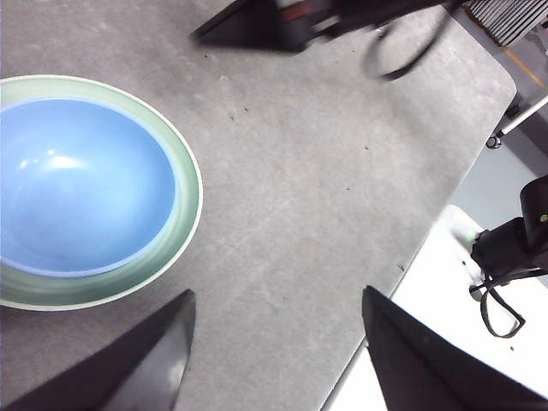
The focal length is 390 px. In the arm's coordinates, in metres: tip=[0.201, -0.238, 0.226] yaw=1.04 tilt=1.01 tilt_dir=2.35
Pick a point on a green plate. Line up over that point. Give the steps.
Green plate: at (23, 290)
Where the gripper would land: (175, 399)
Gap right in the picture ≈ -0.103 m
Gap up in the picture ≈ 0.043 m
Picture right, in the arm's axes = (cos(yaw), sin(yaw)) = (cos(1.04), sin(1.04)) = (0.506, 0.862)
Picture up, in the arm's axes = (-sin(yaw), cos(yaw)) = (-0.862, 0.506)
Move = gap right * picture right + gap up * picture up = -0.103 * (0.506, 0.862) + 0.043 * (-0.862, 0.506) = (-0.089, -0.067) m
Target = tip + move = (0.201, -0.238) + (-0.089, -0.067) = (0.112, -0.305) m
Length of the move = sqrt((-0.089)^2 + (-0.067)^2) = 0.111 m
Lined up already (within 0.02 m)? 0.111 >= 0.02, so no
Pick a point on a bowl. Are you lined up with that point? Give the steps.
Bowl: at (101, 207)
Where the gripper would land: (175, 399)
Gap right in the picture ≈ -0.079 m
Gap up in the picture ≈ 0.121 m
Picture right, in the arm's axes = (cos(yaw), sin(yaw)) = (cos(1.04), sin(1.04)) = (0.506, 0.862)
Picture up, in the arm's axes = (-sin(yaw), cos(yaw)) = (-0.862, 0.506)
Move = gap right * picture right + gap up * picture up = -0.079 * (0.506, 0.862) + 0.121 * (-0.862, 0.506) = (-0.144, -0.007) m
Target = tip + move = (0.201, -0.238) + (-0.144, -0.007) = (0.057, -0.245) m
Length of the move = sqrt((-0.144)^2 + (-0.007)^2) = 0.144 m
Lined up (within 0.02 m)? 0.144 >= 0.02, so no
